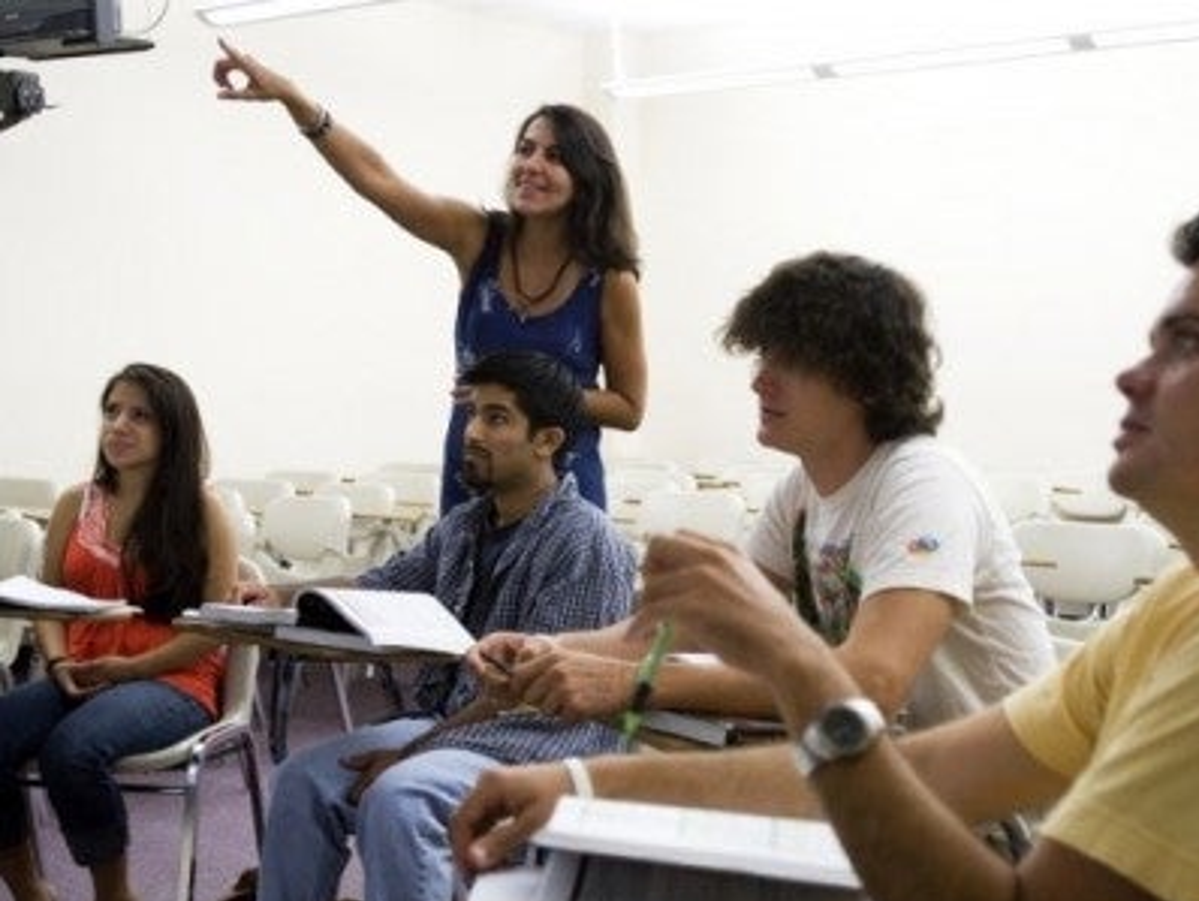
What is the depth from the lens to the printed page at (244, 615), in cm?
202.0
